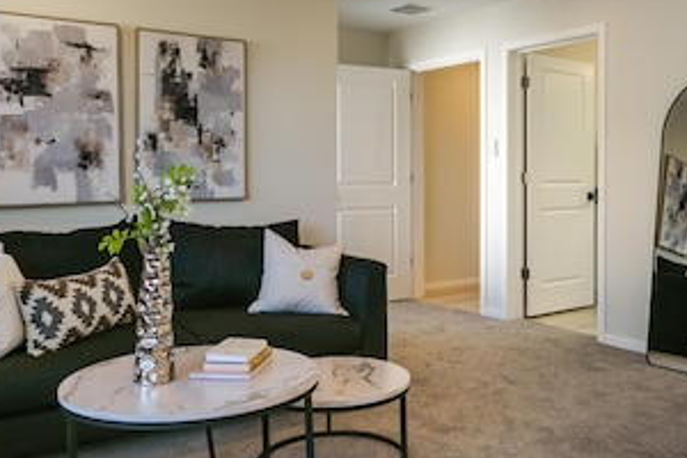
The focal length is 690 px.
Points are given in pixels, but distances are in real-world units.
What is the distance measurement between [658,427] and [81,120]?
3119mm

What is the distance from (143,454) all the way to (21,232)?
46.6 inches

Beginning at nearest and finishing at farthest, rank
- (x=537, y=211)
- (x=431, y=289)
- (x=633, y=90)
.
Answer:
(x=633, y=90), (x=537, y=211), (x=431, y=289)

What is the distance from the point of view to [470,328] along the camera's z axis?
16.5 feet

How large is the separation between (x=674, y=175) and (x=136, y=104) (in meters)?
3.14

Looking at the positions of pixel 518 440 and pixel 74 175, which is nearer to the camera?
pixel 518 440

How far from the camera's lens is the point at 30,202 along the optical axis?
137 inches

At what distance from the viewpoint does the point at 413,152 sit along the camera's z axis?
6093mm

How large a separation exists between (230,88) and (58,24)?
93 cm

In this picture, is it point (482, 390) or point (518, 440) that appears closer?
point (518, 440)

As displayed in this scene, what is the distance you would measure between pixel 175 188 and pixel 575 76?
4.19 meters

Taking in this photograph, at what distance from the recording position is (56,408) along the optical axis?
2734 mm

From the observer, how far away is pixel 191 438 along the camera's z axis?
313 cm

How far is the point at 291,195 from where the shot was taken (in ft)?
14.1

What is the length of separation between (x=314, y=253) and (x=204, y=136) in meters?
0.94

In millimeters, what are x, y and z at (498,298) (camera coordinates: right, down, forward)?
(1227, 536, 5387)

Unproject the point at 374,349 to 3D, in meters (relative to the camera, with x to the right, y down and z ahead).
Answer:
(0.17, 0.58, 3.47)

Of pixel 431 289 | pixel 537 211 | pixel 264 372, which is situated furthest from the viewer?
pixel 431 289

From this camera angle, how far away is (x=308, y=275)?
3503 millimetres

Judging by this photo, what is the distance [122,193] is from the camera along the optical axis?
372 cm

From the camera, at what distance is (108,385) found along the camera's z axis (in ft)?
7.47

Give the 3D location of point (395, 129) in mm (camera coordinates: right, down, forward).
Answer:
(459, -862, 5862)

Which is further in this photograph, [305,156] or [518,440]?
[305,156]
